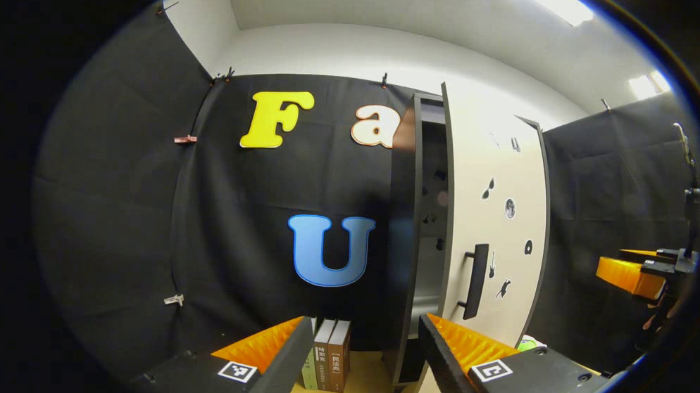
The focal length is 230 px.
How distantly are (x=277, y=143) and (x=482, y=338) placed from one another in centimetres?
92.5

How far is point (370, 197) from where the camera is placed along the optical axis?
88.2 centimetres

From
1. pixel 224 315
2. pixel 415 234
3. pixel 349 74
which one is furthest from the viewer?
pixel 349 74

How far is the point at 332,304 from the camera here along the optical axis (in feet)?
2.650

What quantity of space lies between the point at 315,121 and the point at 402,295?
81.0cm

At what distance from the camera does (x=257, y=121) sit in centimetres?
86.4

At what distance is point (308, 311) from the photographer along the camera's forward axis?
0.791 m

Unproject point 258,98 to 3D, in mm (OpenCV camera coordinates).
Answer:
(-423, -510, 880)

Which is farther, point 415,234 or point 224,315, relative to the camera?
point 224,315

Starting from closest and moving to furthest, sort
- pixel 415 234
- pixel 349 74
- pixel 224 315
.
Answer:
pixel 415 234, pixel 224 315, pixel 349 74

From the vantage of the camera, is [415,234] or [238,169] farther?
[238,169]

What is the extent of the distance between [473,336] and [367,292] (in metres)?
0.810

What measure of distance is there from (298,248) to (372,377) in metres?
0.618

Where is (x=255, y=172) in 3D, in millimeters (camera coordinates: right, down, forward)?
(-376, -112, 844)

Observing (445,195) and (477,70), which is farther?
(477,70)

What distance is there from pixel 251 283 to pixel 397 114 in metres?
1.028

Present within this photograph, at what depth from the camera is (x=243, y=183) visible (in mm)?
830

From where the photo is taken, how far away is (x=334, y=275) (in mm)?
827

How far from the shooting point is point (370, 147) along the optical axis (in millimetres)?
909

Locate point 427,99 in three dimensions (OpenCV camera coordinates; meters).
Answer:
(0.181, -0.271, 0.478)

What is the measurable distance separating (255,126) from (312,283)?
772 mm

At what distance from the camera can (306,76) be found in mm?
930

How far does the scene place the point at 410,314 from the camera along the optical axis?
411 mm
